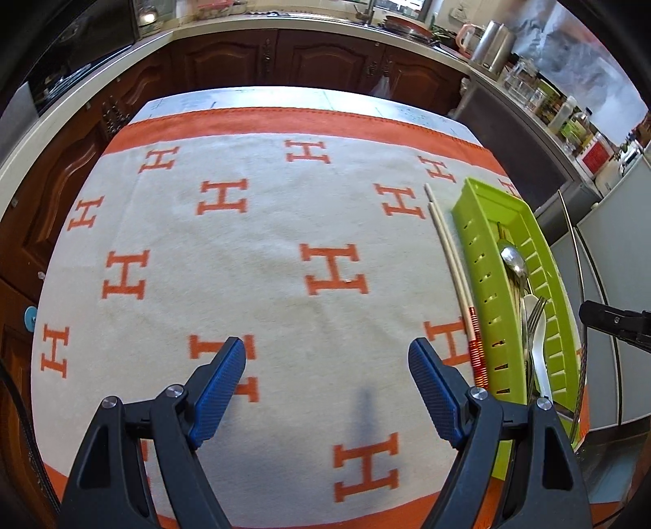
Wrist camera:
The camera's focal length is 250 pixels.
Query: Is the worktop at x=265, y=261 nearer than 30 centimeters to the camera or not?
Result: yes
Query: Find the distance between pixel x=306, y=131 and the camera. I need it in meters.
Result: 0.273 meters
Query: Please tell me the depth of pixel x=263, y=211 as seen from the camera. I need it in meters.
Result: 0.206 meters
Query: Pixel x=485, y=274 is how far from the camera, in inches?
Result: 7.5 inches
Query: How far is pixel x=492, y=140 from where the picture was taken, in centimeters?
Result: 62.2 centimeters
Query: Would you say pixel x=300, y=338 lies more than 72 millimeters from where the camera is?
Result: yes
